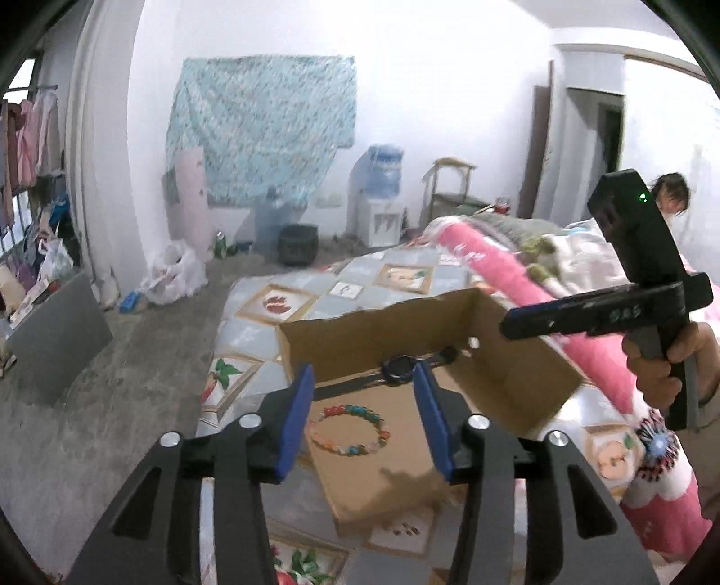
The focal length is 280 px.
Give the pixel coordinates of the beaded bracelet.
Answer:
(348, 429)

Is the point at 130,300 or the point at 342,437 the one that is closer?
the point at 342,437

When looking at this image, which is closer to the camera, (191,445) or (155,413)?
(191,445)

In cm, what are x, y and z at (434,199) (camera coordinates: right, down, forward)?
(55.2, -77.1, 190.0)

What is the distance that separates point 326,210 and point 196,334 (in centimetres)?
123.8

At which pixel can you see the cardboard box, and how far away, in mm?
[517,383], 317 mm

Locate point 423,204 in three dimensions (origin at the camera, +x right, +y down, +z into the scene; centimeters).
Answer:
(48.8, -76.5, 200.5)

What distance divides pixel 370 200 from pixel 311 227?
429mm

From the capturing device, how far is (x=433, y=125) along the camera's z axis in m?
1.68

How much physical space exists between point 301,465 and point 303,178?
1.79 meters

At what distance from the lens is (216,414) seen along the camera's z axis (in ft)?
0.97

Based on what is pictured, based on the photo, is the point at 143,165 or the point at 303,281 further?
the point at 143,165

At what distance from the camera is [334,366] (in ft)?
1.14

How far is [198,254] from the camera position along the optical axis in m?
1.54

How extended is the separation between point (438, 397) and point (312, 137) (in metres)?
1.88

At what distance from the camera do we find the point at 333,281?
0.59m

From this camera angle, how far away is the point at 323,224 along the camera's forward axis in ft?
6.30

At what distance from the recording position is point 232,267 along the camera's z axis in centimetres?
155.3

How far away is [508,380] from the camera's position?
0.33 metres
